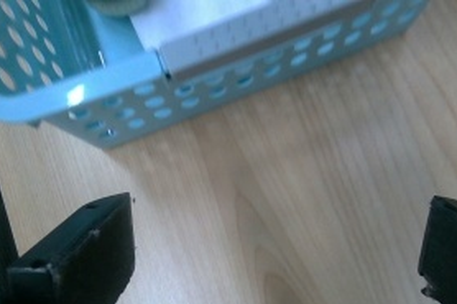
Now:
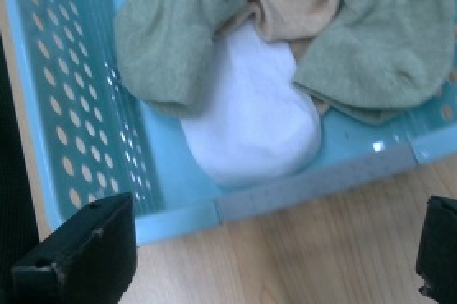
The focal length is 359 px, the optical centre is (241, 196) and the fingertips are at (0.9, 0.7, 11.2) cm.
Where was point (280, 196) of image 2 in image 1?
[228, 36]
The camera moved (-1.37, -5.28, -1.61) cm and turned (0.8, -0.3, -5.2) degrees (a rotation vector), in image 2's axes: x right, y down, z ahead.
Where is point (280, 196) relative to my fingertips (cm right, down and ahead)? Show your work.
In image 1: (228, 36)
Lens distortion: small
With the camera's turn undone = (228, 36) rotated by (-0.8, 0.3, 5.2) degrees = (244, 42)
Shift in y = 42 − 196 = -154 px
Pixels from centre = 42 − 196 = -154 px
Depth = (focal length × move down − pixels from centre × move ahead) / shift = (359 × (-5.28) − (-154) × (-1.61)) / (-154) = (-1895.52 − 247.94) / (-154) = -2143.46 / (-154) = 13.9 cm
Right of the camera = (x − centre x) × depth / focal length = (280 − 241) × 13.9 / 359 = 1.5 cm
Down from the camera = (y − centre y) × depth / focal length = (196 − 196) × 13.9 / 359 = 0.0 cm
Offset = (right, down, depth) − fingertips = (1.5, 0.0, 13.9) − (0.9, 0.7, 11.2) = (0.6, -0.7, 2.7) cm
Would closing now pinch that exact spot? no
